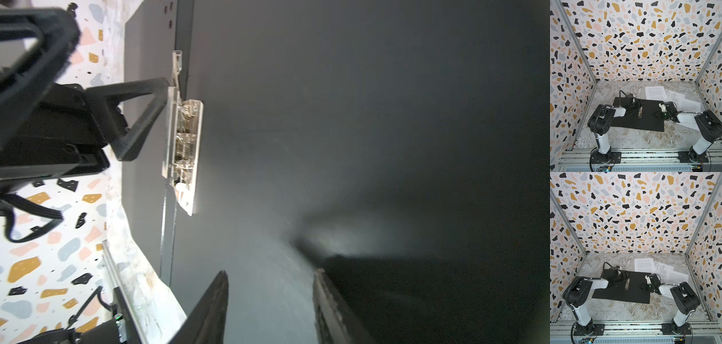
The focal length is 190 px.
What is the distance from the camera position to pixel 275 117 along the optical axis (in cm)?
10.8

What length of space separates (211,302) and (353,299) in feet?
0.201

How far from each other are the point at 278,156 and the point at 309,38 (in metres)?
0.056

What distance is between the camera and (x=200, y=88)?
0.163m

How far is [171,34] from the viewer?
19.6cm

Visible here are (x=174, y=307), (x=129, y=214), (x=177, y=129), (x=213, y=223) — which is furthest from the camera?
(x=129, y=214)

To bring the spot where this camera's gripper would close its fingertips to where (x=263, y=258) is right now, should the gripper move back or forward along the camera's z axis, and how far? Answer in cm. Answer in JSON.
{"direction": "forward", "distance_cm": 2.8}

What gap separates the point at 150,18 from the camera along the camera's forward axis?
23.6cm

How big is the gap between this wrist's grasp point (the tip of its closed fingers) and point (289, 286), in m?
0.022

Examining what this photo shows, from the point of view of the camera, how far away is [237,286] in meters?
0.141

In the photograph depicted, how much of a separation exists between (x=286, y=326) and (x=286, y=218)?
60 millimetres

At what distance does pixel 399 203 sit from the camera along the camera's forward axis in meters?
0.074

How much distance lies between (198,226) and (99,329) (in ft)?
1.233

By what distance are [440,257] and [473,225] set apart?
15mm

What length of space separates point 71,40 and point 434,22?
0.491 feet

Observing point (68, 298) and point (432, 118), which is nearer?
point (432, 118)

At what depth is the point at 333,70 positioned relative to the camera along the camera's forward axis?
0.086m

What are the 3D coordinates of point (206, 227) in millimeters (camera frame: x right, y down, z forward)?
(-56, 46, 167)

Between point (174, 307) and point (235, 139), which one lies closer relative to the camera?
point (235, 139)

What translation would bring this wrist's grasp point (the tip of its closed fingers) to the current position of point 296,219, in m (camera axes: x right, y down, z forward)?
(0.015, -0.026, 0.010)

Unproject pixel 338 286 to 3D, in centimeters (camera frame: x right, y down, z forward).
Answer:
(3.2, 5.1, 9.1)

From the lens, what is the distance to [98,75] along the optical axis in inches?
20.66

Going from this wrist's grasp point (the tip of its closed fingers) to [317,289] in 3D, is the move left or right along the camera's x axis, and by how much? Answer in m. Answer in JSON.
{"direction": "right", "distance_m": 0.022}

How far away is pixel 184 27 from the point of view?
17.9 centimetres

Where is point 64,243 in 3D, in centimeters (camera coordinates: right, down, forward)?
(-56.8, 18.7, 52.7)

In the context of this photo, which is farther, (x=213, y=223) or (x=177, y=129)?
(x=177, y=129)

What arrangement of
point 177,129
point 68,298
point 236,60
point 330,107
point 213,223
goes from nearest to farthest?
point 330,107 → point 236,60 → point 213,223 → point 177,129 → point 68,298
